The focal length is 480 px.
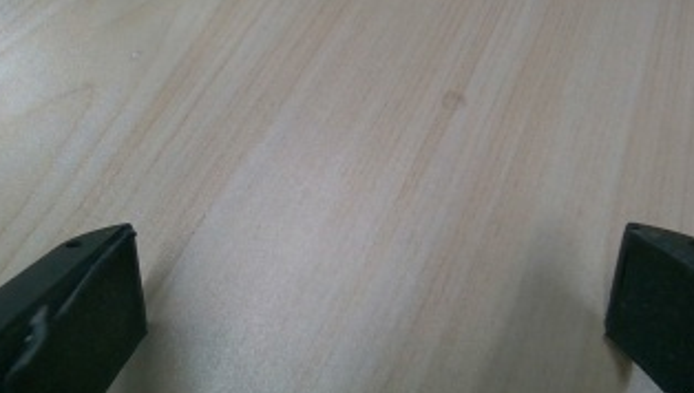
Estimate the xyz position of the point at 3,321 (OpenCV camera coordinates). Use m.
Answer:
(-0.038, 0.014, 0.051)

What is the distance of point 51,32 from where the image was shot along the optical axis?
0.132 m

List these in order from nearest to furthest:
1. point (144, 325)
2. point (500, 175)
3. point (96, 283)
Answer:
point (96, 283), point (144, 325), point (500, 175)

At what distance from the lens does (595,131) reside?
0.123m

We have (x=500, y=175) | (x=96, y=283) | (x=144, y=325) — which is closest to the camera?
(x=96, y=283)

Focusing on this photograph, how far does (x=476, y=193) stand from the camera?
0.372 ft

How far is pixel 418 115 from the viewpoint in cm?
12.3

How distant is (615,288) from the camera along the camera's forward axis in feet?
0.284

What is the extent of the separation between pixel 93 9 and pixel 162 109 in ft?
0.144

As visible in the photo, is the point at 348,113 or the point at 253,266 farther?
the point at 348,113

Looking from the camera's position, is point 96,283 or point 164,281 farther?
point 164,281

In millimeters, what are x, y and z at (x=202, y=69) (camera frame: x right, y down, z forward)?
(-39, -34, 127)

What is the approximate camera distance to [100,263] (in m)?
0.067

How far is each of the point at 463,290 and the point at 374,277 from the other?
0.062ft

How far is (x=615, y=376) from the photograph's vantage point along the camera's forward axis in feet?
0.310

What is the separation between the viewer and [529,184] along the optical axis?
115 millimetres

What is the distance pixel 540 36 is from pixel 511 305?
80mm

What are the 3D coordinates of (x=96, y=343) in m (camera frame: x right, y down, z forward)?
(-0.036, 0.021, 0.066)

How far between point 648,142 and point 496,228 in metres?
0.047

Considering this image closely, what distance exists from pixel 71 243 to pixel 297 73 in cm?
7.6

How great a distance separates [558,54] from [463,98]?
3.2 centimetres

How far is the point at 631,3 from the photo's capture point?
14.6 centimetres

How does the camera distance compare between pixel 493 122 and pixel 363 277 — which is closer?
pixel 363 277
